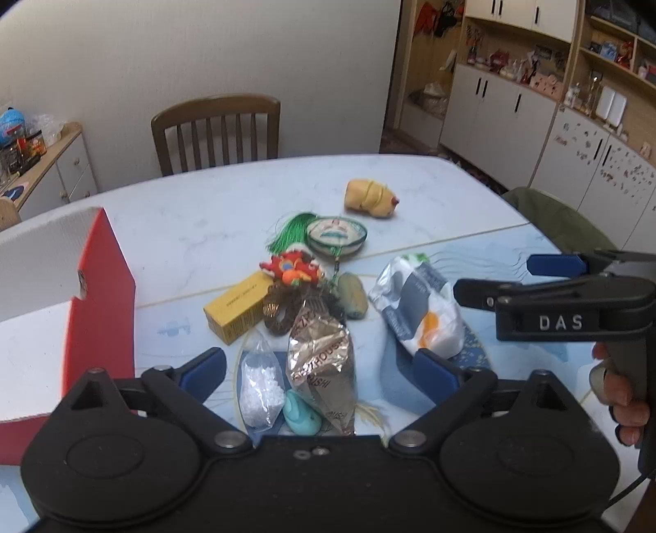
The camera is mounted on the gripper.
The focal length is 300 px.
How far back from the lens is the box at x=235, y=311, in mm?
243 mm
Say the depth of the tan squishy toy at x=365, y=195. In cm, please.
38.6 cm
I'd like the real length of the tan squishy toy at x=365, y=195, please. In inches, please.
2.7 in
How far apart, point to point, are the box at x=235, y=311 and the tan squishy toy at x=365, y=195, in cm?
23.5 cm
